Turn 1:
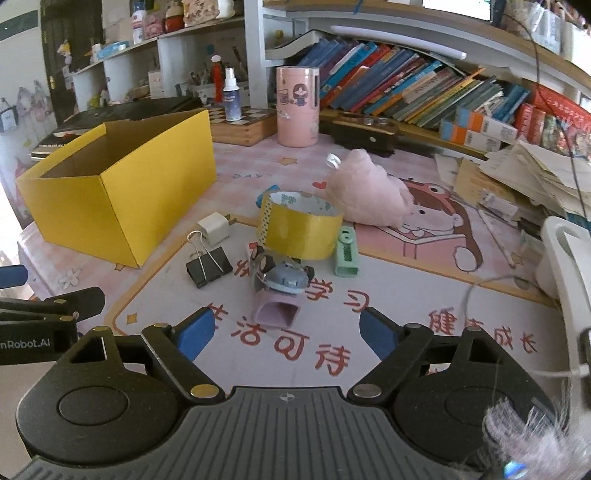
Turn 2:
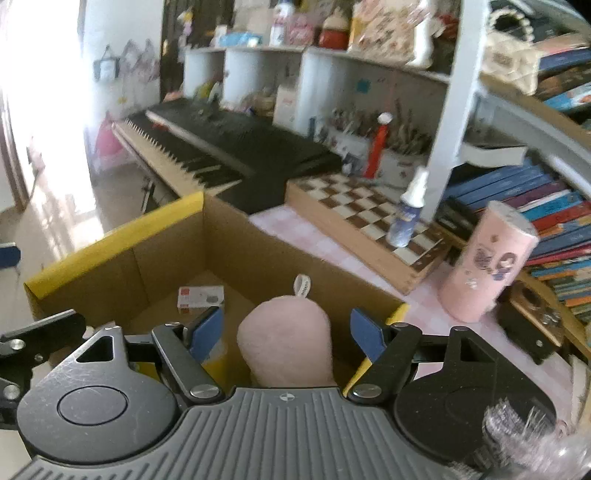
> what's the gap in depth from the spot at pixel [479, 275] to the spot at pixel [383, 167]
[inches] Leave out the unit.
12.7
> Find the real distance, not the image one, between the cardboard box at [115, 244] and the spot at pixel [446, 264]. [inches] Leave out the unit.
19.1
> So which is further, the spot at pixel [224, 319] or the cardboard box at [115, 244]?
spot at pixel [224, 319]
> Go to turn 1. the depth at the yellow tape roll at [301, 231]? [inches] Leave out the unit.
9.3
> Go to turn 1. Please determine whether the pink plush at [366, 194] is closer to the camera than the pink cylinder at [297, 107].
Yes
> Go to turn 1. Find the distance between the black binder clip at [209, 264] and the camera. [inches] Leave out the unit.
10.3
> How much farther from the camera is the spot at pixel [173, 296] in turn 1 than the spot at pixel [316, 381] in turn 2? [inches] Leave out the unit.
2.8
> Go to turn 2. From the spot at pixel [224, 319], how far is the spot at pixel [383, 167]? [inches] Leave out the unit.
20.1
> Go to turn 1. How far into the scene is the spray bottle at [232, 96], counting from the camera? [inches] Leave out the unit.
19.6
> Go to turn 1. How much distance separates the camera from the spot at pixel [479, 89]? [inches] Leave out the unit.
16.8
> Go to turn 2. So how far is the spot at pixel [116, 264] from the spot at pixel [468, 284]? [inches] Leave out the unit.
16.2
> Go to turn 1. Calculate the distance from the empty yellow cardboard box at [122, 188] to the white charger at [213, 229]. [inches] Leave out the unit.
4.2
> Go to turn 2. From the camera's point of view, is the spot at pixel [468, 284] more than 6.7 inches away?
Yes
